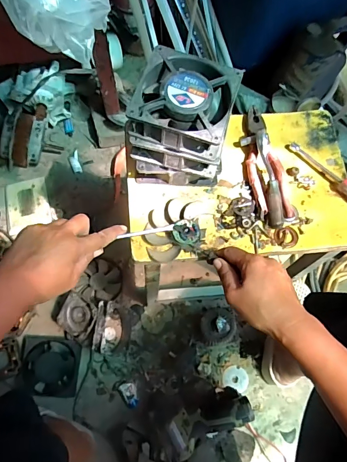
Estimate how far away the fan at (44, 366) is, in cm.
83.4
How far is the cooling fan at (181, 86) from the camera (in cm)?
46.8
